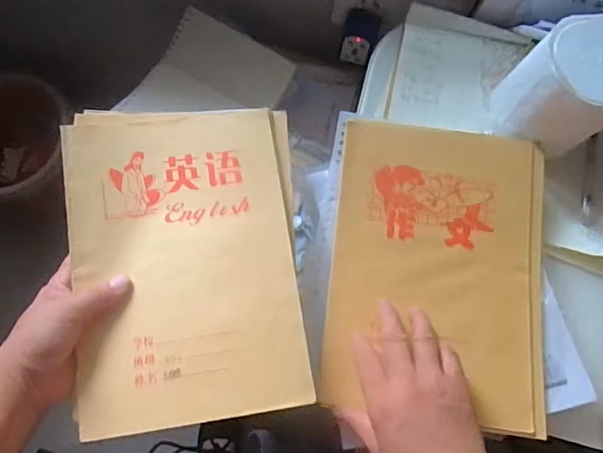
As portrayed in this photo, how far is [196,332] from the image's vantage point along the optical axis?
16.61 inches

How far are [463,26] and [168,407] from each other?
476 mm

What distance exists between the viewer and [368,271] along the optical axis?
47.7 centimetres

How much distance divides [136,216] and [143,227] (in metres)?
0.01

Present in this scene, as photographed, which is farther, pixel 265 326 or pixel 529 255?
pixel 529 255

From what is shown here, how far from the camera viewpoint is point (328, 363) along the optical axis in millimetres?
453

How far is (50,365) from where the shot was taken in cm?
38.7

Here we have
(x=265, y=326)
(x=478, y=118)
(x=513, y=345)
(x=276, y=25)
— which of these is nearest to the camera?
(x=265, y=326)

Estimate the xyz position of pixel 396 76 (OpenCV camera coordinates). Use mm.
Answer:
(100, -158, 551)

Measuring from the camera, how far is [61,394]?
1.294 ft

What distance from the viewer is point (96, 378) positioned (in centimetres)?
40.6

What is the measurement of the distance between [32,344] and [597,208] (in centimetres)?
51.8

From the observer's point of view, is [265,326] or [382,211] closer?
[265,326]

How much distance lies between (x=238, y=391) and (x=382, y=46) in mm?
377

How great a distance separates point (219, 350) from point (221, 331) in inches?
0.58

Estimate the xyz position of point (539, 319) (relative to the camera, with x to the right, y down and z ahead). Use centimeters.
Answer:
(20.8, 8.1, 47.9)

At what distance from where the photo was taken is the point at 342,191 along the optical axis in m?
0.48

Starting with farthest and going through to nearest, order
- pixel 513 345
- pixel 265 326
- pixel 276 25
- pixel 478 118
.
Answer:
pixel 276 25
pixel 478 118
pixel 513 345
pixel 265 326

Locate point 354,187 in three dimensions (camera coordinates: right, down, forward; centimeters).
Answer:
(4.8, -3.6, 48.5)

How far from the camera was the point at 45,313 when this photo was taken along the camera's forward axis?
396mm

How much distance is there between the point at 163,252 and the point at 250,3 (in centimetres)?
44.1

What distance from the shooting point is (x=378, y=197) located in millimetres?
488

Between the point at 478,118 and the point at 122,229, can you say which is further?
the point at 478,118
